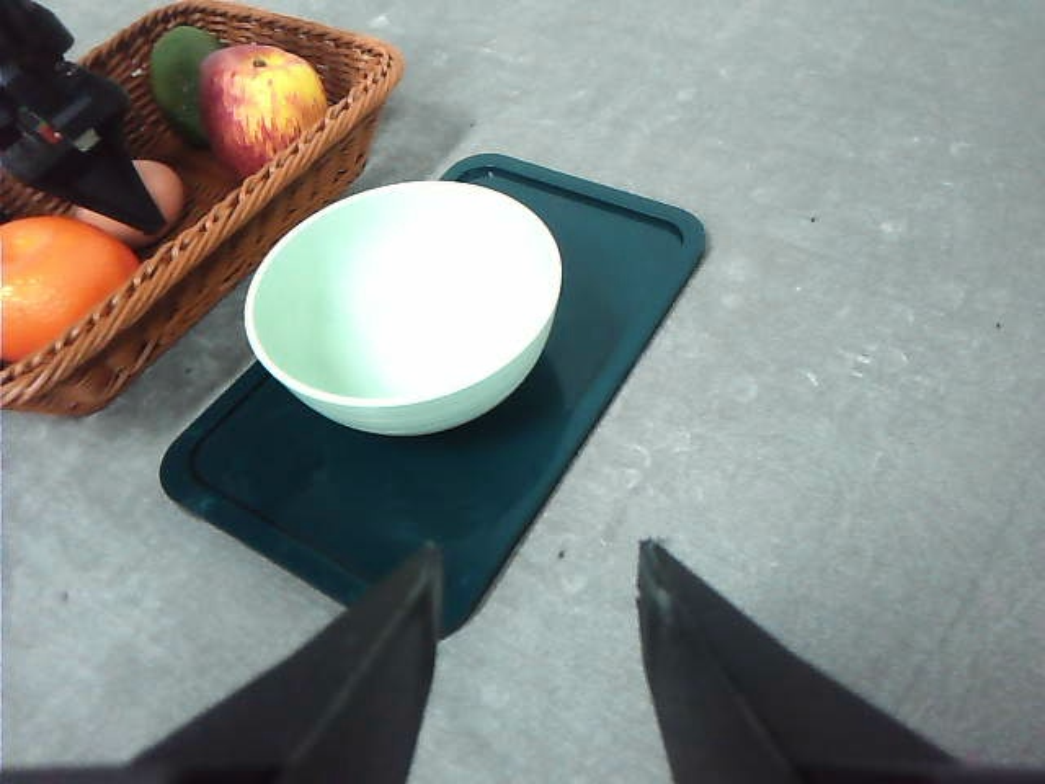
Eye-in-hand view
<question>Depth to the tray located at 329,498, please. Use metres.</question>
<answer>Approximately 0.321 metres</answer>
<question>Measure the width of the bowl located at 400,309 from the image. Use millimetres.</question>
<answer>Approximately 130 millimetres</answer>
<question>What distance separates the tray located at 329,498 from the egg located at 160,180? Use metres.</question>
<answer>Approximately 0.213 metres</answer>
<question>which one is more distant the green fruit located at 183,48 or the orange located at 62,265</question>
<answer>The green fruit</answer>
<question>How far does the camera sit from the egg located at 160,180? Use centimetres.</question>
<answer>Approximately 40.2 centimetres</answer>
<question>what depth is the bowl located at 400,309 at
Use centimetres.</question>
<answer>Approximately 36.7 centimetres</answer>
